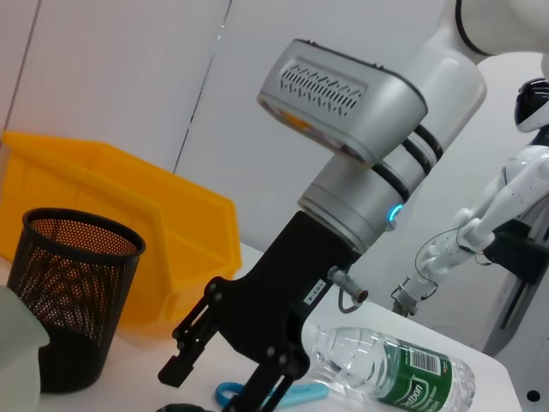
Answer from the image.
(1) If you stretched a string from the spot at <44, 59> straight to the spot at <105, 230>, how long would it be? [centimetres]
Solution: 24 centimetres
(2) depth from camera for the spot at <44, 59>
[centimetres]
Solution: 54 centimetres
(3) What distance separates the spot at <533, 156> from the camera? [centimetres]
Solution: 183 centimetres
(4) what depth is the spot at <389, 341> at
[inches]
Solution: 20 inches
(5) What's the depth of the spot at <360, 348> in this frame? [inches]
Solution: 20 inches
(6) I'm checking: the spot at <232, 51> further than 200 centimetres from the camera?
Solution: No
